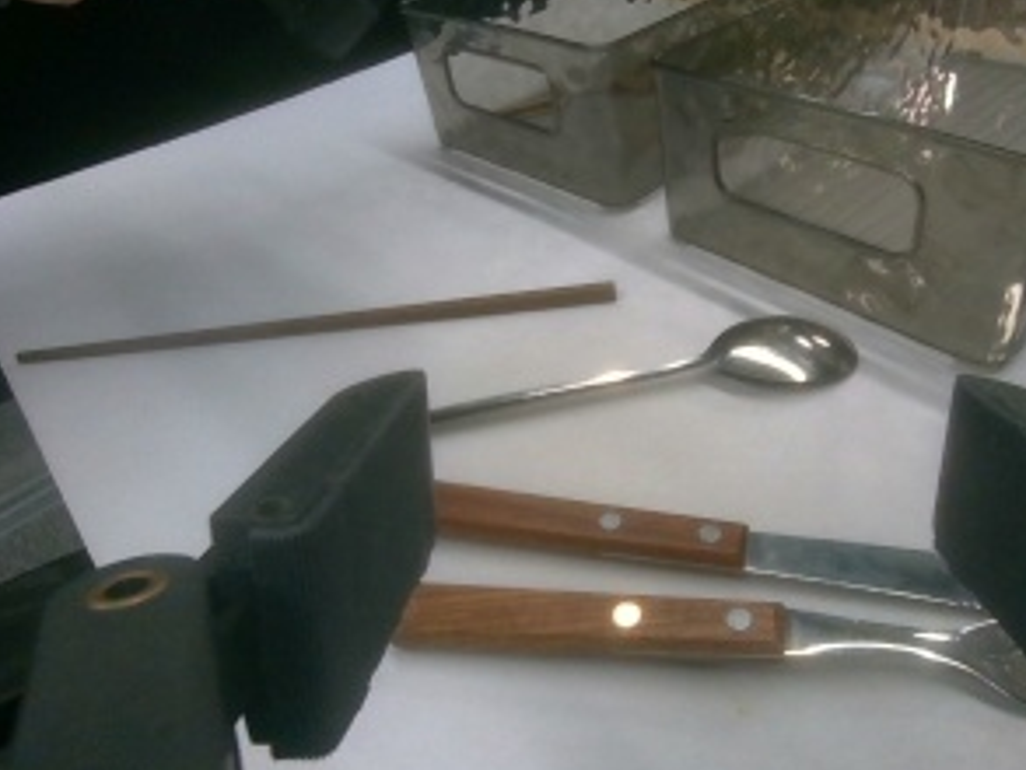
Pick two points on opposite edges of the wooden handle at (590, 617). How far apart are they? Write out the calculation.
Actual span ≈ 1.4 cm
Edges: (589, 652), (592, 592)
Span in the image = sqrt((592 - 589)^2 + (652 - 592)^2) = 60 px
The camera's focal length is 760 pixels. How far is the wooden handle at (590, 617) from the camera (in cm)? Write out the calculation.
Depth = focal length * actual span / span in the image = 760 * 1.4 / 60 = 17.7 cm
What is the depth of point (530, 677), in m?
0.19
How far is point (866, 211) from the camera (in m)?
0.32
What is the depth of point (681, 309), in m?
0.30
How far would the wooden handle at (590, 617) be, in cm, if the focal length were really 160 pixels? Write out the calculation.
Depth = focal length * actual span / span in the image = 160 * 1.4 / 60 = 3.7 cm
